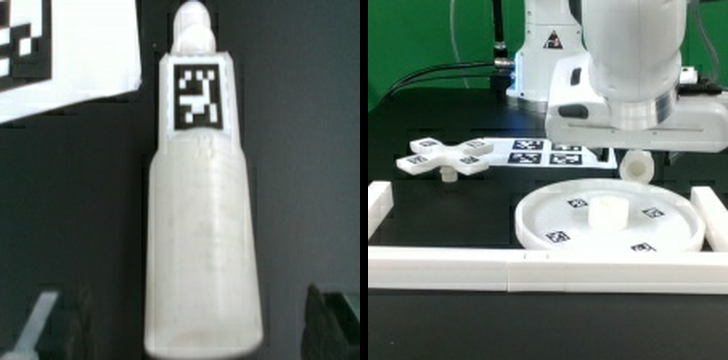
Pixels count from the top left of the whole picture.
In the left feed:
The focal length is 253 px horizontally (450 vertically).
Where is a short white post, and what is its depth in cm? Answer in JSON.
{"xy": [201, 201], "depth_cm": 8.5}
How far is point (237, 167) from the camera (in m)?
0.094
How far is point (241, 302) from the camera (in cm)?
7.9
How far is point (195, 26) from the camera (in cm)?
12.1
